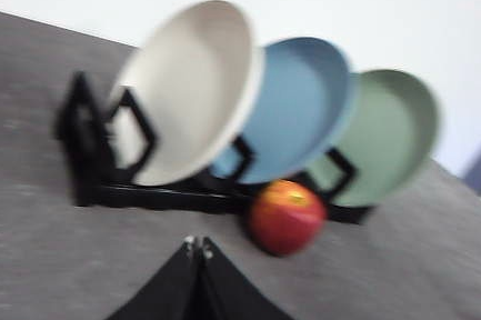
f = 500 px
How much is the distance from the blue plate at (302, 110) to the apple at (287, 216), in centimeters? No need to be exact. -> approx. 14 cm
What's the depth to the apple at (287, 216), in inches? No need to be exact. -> approx. 20 in
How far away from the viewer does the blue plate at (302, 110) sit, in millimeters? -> approx. 573 mm
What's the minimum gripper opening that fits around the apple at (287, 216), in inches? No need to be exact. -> approx. 3 in
